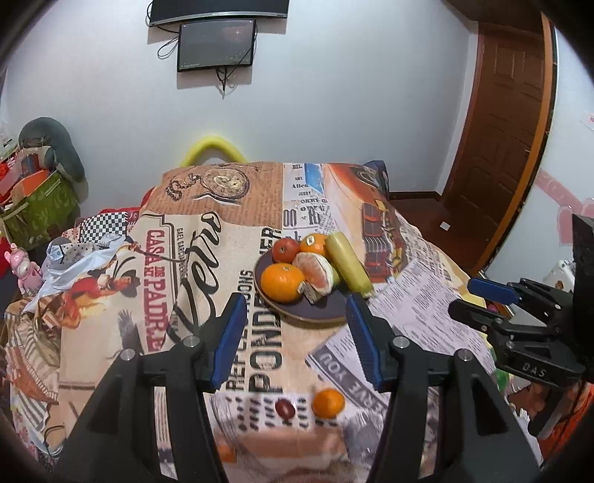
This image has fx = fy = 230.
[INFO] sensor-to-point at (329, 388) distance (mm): 236
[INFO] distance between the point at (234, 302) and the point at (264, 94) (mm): 1300
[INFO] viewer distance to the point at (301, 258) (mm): 358
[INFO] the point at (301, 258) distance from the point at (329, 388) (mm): 199
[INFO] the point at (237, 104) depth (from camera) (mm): 1076
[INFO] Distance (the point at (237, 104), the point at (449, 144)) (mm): 1918
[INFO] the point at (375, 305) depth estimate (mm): 346
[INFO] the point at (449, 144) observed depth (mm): 1705
